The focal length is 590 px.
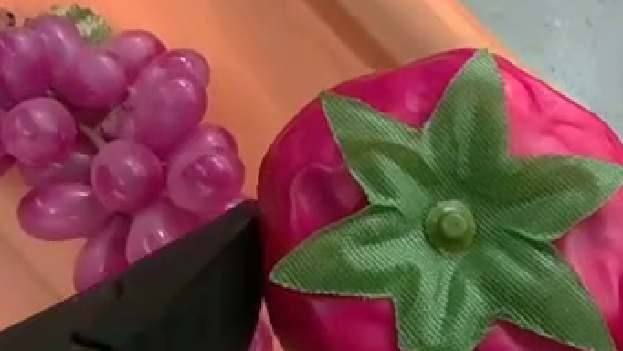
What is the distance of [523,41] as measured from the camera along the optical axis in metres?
1.129

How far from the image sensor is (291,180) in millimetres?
85

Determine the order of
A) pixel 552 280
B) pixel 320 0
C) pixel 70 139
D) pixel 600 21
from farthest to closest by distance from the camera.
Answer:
pixel 600 21, pixel 320 0, pixel 70 139, pixel 552 280

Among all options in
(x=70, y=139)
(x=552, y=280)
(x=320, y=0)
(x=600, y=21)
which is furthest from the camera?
(x=600, y=21)

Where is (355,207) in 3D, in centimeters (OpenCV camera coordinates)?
(0.6, 0.4, 8.0)

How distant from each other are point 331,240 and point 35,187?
0.118 metres

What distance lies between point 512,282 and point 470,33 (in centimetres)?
10.4

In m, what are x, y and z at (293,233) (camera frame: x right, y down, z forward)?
(-0.002, 0.008, 0.084)

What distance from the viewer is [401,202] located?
0.078 meters

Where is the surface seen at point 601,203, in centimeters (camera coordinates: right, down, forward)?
(3.8, 0.4, 7.5)

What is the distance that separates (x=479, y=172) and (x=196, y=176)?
0.091 meters

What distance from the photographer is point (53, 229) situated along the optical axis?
0.553ft

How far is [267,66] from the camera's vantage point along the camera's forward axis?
8.41 inches

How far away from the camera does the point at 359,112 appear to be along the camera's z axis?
8.2cm

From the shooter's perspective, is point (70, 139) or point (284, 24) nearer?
point (70, 139)

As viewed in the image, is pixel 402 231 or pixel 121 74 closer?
pixel 402 231

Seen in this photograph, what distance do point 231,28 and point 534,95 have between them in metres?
0.152

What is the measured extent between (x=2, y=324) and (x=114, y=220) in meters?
0.060

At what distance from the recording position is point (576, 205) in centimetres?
7.5

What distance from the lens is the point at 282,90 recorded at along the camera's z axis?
212 mm

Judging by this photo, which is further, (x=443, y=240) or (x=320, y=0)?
(x=320, y=0)

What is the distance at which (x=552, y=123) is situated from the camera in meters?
0.081
